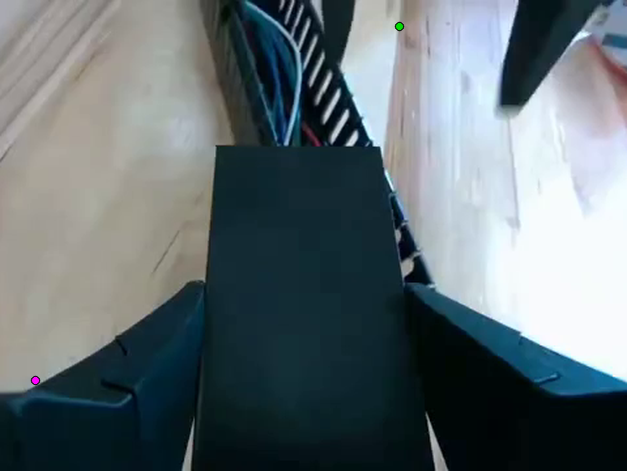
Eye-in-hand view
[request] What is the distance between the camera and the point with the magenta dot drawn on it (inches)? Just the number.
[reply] 5.9
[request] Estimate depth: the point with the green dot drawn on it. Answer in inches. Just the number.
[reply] 13.0
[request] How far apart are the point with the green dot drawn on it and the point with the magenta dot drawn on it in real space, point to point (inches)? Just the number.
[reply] 12.8
